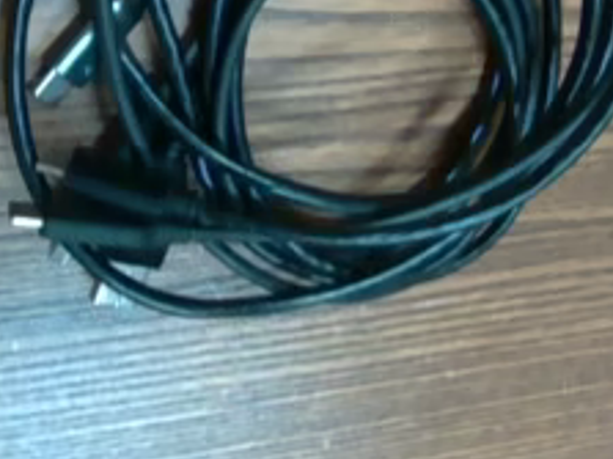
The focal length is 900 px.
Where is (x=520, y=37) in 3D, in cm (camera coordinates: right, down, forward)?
(5.3, -4.9, 23.1)

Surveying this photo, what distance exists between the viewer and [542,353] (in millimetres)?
286

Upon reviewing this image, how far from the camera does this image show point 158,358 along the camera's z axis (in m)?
0.240

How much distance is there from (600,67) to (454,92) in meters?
0.037

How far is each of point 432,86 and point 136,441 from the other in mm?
126

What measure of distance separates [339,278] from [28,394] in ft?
0.285

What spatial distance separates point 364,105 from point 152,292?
2.86 inches

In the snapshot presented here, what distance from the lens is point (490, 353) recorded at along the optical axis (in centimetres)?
27.9

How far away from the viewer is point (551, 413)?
11.68 inches

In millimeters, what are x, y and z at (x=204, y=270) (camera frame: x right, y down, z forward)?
(-27, 11, 235)

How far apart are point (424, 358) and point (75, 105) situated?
12.9cm

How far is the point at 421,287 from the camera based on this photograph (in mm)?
261

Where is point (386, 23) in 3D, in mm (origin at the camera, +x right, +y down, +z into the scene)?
(19, -52, 227)

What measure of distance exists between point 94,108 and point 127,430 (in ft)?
0.301

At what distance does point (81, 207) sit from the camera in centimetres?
19.8

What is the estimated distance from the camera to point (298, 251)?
0.224 metres

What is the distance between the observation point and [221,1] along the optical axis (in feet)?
0.649

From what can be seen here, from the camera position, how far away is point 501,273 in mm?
269
